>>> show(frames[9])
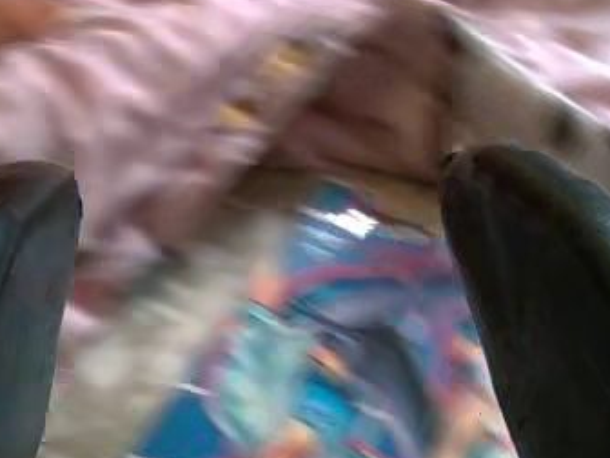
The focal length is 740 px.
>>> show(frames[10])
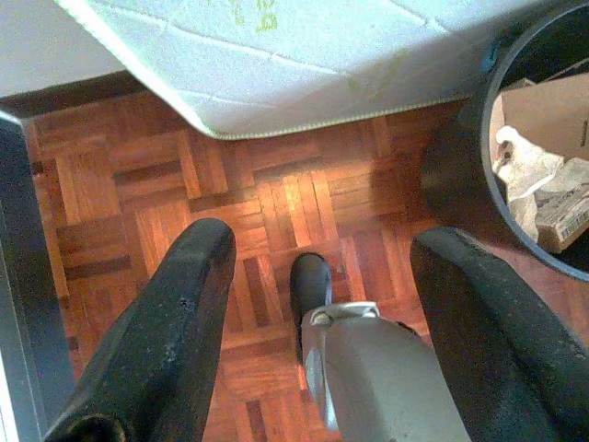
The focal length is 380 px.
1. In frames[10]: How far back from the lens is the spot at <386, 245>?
0.670 m
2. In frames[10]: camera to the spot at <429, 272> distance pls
0.093 m
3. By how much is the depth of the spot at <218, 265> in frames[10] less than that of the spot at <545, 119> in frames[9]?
0.302 m
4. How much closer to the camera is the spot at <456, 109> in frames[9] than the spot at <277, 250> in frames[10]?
0.269 m
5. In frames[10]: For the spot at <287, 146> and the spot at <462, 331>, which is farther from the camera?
the spot at <287, 146>
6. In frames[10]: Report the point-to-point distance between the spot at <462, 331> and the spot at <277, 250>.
0.598 m
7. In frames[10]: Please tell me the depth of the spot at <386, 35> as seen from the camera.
0.377 m
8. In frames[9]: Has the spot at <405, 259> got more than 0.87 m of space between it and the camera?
no
